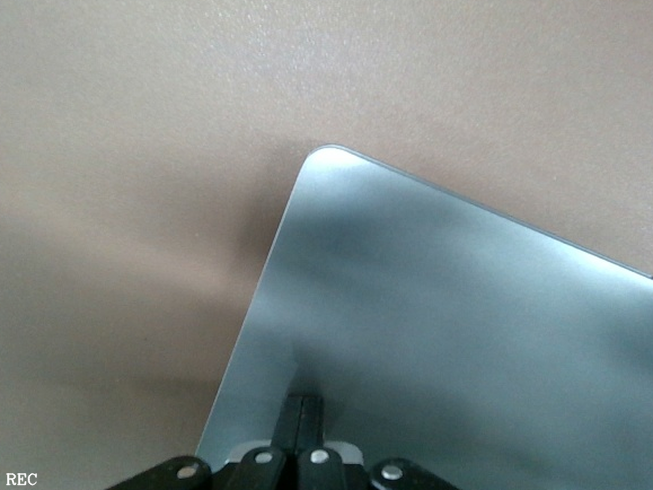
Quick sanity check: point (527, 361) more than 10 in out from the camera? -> no
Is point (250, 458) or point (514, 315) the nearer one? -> point (250, 458)
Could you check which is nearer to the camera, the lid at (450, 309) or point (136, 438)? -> lid at (450, 309)
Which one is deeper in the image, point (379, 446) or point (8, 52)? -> point (379, 446)
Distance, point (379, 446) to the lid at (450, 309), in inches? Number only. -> 2.4
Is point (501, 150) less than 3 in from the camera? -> no
